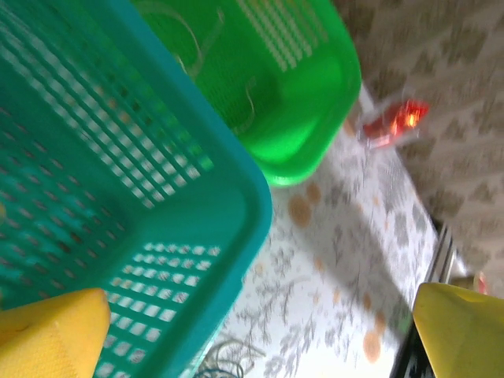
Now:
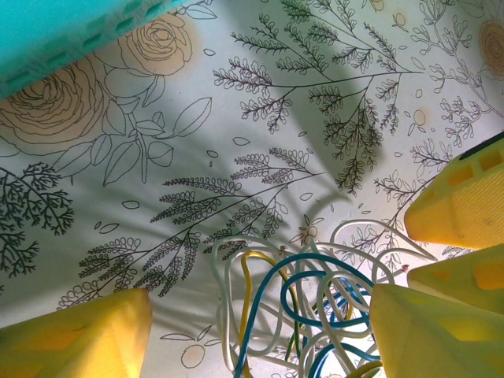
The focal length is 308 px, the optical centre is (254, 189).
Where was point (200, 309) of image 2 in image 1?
out of view
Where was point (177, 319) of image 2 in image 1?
out of view
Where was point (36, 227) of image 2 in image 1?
out of view
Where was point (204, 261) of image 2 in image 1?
out of view
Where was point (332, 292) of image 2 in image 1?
out of view
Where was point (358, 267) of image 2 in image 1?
[232, 368]
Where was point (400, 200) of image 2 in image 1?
[252, 321]
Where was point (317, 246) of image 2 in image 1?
[208, 364]
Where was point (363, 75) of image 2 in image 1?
hidden
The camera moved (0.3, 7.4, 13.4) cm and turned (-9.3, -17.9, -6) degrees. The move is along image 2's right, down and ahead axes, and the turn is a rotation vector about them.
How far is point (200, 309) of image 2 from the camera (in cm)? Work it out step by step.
Match in image 1: out of view, so can't triangulate
Depth by eye: about 11.1 cm
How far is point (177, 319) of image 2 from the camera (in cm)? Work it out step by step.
Match in image 1: out of view, so can't triangulate
Depth by eye: about 10.8 cm
